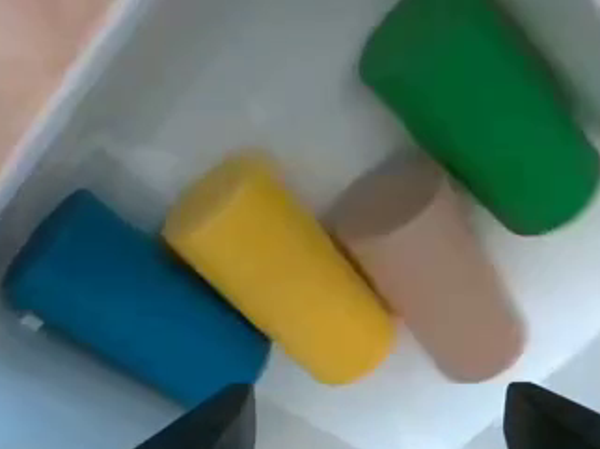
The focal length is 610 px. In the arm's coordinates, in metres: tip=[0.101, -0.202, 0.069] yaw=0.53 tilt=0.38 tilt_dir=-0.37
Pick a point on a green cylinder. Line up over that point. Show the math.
Green cylinder: at (453, 68)
Where the gripper would land: (314, 272)
Error right in the image ≈ 0.033 m
Error up in the image ≈ 0.044 m
Image right, in the arm's axes = (cos(yaw), sin(yaw)) = (cos(0.53), sin(0.53)) = (0.863, 0.506)
Image up, in the arm's axes = (-sin(yaw), cos(yaw)) = (-0.506, 0.863)
Move = error right * image right + error up * image up = 0.033 * (0.863, 0.506) + 0.044 * (-0.506, 0.863) = (0.006, 0.055) m
Goal = tip + move = (0.101, -0.202) + (0.006, 0.055) = (0.107, -0.147) m
Length of the move = sqrt(0.006^2 + 0.055^2) = 0.055 m
Lined up before the move (within 0.02 m)? 0.055 >= 0.02, so no
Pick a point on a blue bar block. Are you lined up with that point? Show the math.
Blue bar block: at (97, 280)
Where the gripper would land: (314, 272)
Error right in the image ≈ -0.049 m
Error up in the image ≈ 0.005 m
Image right, in the arm's axes = (cos(yaw), sin(yaw)) = (cos(0.53), sin(0.53)) = (0.863, 0.506)
Image up, in the arm's axes = (-sin(yaw), cos(yaw)) = (-0.506, 0.863)
Move = error right * image right + error up * image up = -0.049 * (0.863, 0.506) + 0.005 * (-0.506, 0.863) = (-0.045, -0.020) m
Goal = tip + move = (0.101, -0.202) + (-0.045, -0.020) = (0.056, -0.222) m
Length of the move = sqrt((-0.045)^2 + (-0.020)^2) = 0.049 m
Lined up (within 0.02 m)? 0.049 >= 0.02, so no
